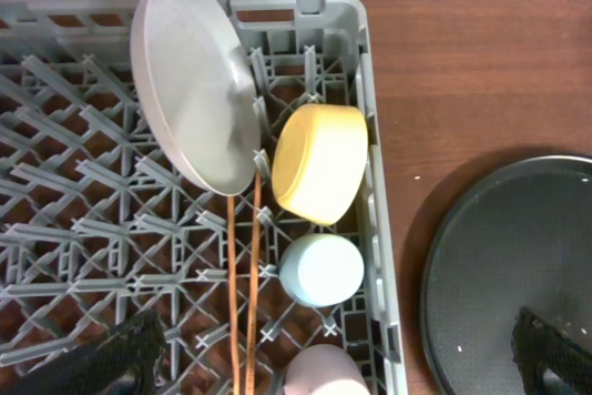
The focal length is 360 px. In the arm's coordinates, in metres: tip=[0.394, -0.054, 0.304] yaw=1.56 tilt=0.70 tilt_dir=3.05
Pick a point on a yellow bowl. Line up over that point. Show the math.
Yellow bowl: at (322, 161)
Going straight down, the gripper lands at: (323, 300)
Gap right in the picture ≈ -0.003 m
Gap up in the picture ≈ 0.110 m
Picture right, in the arm's axes = (cos(yaw), sin(yaw)) = (cos(1.56), sin(1.56)) = (0.011, 1.000)
Picture up, in the arm's axes = (-sin(yaw), cos(yaw)) = (-1.000, 0.011)
Move = gap right × picture right + gap up × picture up = -0.003 × (0.011, 1.000) + 0.110 × (-1.000, 0.011) = (-0.110, -0.002) m
Goal = tip + move = (0.394, -0.054) + (-0.110, -0.002) = (0.284, -0.056) m
Length of the move = √((-0.110)² + (-0.002)²) = 0.110 m
Lined up before moving (within 0.02 m)? 0.110 ≥ 0.02, so no
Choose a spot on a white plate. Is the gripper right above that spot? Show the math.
White plate: at (194, 100)
Going straight down, the gripper lands at: (323, 300)
Gap right in the picture ≈ -0.122 m
Gap up in the picture ≈ 0.177 m
Picture right, in the arm's axes = (cos(yaw), sin(yaw)) = (cos(1.56), sin(1.56)) = (0.011, 1.000)
Picture up, in the arm's axes = (-sin(yaw), cos(yaw)) = (-1.000, 0.011)
Move = gap right × picture right + gap up × picture up = -0.122 × (0.011, 1.000) + 0.177 × (-1.000, 0.011) = (-0.178, -0.120) m
Goal = tip + move = (0.394, -0.054) + (-0.178, -0.120) = (0.216, -0.174) m
Length of the move = √((-0.178)² + (-0.120)²) = 0.215 m
Lined up (within 0.02 m)? 0.215 ≥ 0.02, so no
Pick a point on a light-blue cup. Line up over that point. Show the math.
Light-blue cup: at (322, 267)
Going straight down, the gripper lands at: (323, 300)
Gap right in the picture ≈ -0.001 m
Gap up in the picture ≈ 0.026 m
Picture right, in the arm's axes = (cos(yaw), sin(yaw)) = (cos(1.56), sin(1.56)) = (0.011, 1.000)
Picture up, in the arm's axes = (-sin(yaw), cos(yaw)) = (-1.000, 0.011)
Move = gap right × picture right + gap up × picture up = -0.001 × (0.011, 1.000) + 0.026 × (-1.000, 0.011) = (-0.026, -0.001) m
Goal = tip + move = (0.394, -0.054) + (-0.026, -0.001) = (0.368, -0.055) m
Length of the move = √((-0.026)² + (-0.001)²) = 0.026 m
Lined up before moving (within 0.02 m)? 0.026 ≥ 0.02, so no
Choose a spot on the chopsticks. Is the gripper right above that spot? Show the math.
Chopsticks: at (254, 290)
Going straight down, the gripper lands at: (323, 300)
Gap right in the picture ≈ -0.070 m
Gap up in the picture ≈ 0.007 m
Picture right, in the arm's axes = (cos(yaw), sin(yaw)) = (cos(1.56), sin(1.56)) = (0.011, 1.000)
Picture up, in the arm's axes = (-sin(yaw), cos(yaw)) = (-1.000, 0.011)
Move = gap right × picture right + gap up × picture up = -0.070 × (0.011, 1.000) + 0.007 × (-1.000, 0.011) = (-0.008, -0.070) m
Goal = tip + move = (0.394, -0.054) + (-0.008, -0.070) = (0.386, -0.124) m
Length of the move = √((-0.008)² + (-0.070)²) = 0.070 m
Lined up (within 0.02 m)? 0.070 ≥ 0.02, so no
